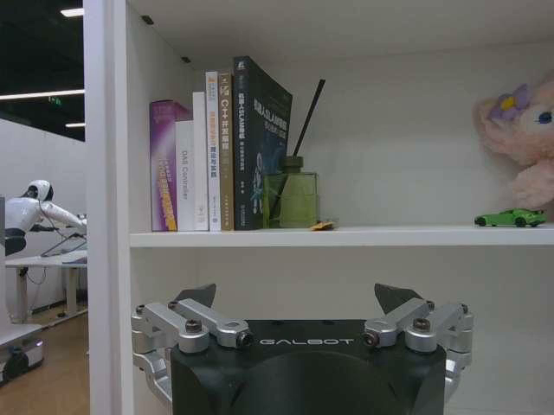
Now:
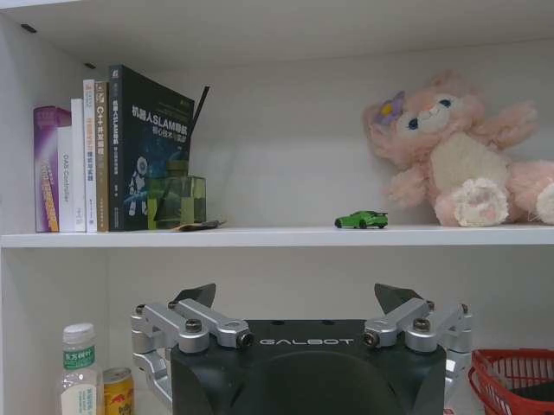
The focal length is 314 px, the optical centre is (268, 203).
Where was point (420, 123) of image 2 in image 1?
[552, 116]
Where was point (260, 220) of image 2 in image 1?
[361, 219]
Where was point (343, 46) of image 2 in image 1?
[462, 37]
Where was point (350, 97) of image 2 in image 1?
[460, 91]
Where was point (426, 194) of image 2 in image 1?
out of view
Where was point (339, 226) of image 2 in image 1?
[482, 224]
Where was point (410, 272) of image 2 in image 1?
[522, 273]
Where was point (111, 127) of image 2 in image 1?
[236, 121]
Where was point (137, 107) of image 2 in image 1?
[257, 100]
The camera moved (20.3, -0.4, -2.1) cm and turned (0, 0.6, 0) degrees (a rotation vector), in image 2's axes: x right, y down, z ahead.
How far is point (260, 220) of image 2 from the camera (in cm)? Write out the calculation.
Match in image 1: (361, 219)
Lens distortion: small
With the camera's turn undone = (361, 219) rotated by (0, -0.6, 0) degrees = (357, 219)
Parallax in x = 357 - 260 = 97 px
Pixels from centre = 357 - 268 = 89 px
Depth = (focal length × move right - pixels from centre × move ahead) / parallax = (314 × 20.3 - 89 × (-2.1)) / 97 = (6374.2 - (-186.9)) / 97 = 6561.1 / 97 = 67.6 cm
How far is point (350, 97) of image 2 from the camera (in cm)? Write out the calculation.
Match in image 1: (460, 91)
Lens distortion: small
With the camera's turn undone = (460, 91) rotated by (0, -0.6, 0) degrees = (456, 92)
Parallax in x = 456 - 350 = 106 px
Pixels from centre = 456 - 268 = 188 px
Depth = (focal length × move right - pixels from centre × move ahead) / parallax = (314 × 20.3 - 188 × (-2.1)) / 106 = (6374.2 - (-394.8)) / 106 = 6769 / 106 = 63.9 cm
